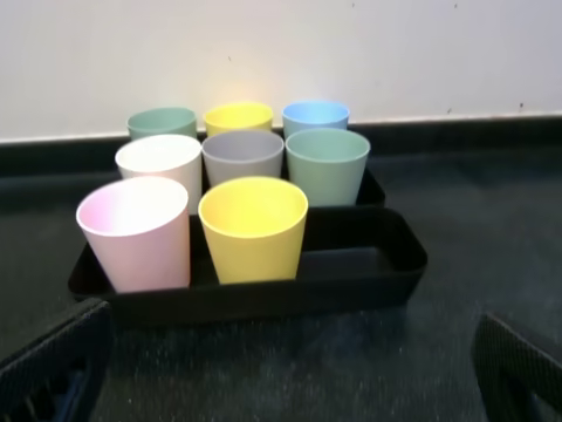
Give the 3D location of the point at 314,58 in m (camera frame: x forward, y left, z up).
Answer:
(0.441, -0.039, 0.177)

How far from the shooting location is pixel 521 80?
0.49 m

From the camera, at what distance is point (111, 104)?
44.1 cm

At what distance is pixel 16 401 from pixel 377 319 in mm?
259

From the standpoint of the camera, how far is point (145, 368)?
252mm

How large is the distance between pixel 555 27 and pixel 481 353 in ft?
1.76

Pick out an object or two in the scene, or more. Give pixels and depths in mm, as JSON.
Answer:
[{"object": "pale wall", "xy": [433, 59], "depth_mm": 463}]

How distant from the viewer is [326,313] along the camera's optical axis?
0.945 ft

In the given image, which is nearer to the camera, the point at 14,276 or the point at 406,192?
the point at 14,276

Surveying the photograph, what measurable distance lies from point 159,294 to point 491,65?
1.558 feet

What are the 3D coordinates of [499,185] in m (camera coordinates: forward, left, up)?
(0.448, -0.256, 0.029)

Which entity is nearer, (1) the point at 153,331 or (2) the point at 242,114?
(1) the point at 153,331

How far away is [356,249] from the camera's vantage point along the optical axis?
346mm

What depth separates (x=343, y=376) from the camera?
247mm

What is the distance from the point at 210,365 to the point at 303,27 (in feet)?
1.18

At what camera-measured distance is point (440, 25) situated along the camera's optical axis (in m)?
0.44

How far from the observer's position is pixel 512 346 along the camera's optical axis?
0.08 meters

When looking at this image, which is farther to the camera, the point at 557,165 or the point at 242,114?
the point at 557,165
